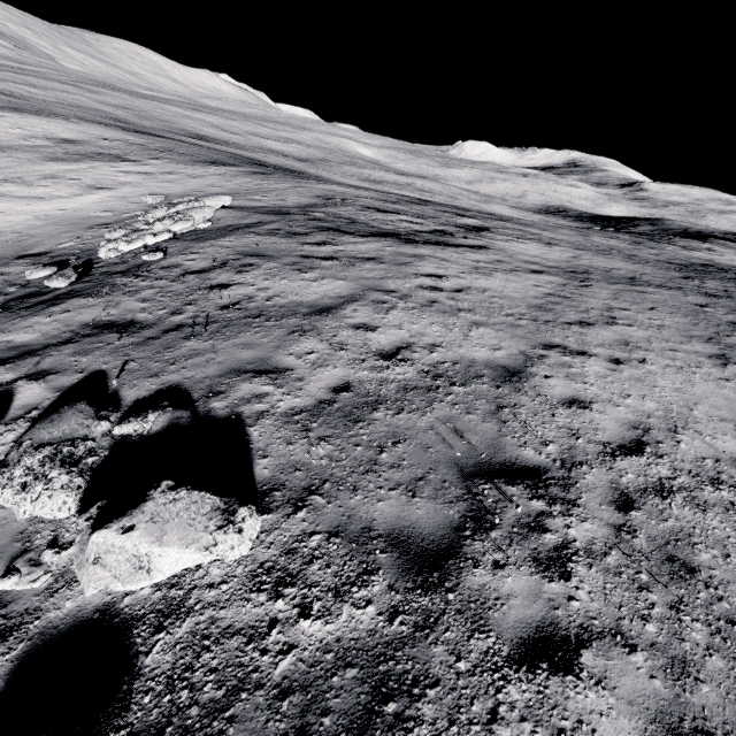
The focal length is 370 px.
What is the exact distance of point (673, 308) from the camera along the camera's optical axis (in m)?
11.9

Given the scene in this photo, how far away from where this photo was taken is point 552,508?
14.2ft

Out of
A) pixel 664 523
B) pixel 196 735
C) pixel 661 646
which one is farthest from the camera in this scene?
pixel 664 523

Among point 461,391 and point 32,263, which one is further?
point 32,263

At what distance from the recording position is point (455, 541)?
385 cm

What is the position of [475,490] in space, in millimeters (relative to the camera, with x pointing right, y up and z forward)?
(1293, -1473, 4426)

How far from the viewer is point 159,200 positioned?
16.7 m

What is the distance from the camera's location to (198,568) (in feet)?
11.9

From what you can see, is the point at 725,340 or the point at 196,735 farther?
the point at 725,340

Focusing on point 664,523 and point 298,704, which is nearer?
point 298,704

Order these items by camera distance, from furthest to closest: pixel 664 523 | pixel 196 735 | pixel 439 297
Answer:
pixel 439 297 → pixel 664 523 → pixel 196 735

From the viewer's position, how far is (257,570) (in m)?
3.59

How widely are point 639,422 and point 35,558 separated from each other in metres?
8.24

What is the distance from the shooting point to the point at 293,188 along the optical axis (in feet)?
65.1

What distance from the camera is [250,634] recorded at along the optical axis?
320 cm

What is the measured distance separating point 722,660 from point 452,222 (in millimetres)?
18902

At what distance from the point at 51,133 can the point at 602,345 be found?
122 ft

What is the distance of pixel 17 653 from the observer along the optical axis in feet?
10.4

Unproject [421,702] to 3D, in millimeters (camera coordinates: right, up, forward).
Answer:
(400, -2496, 2750)

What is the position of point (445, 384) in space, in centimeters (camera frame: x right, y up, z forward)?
(134, -29, 635)

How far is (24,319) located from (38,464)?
225 inches

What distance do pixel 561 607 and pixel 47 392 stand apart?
764 centimetres

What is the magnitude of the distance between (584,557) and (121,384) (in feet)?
22.7
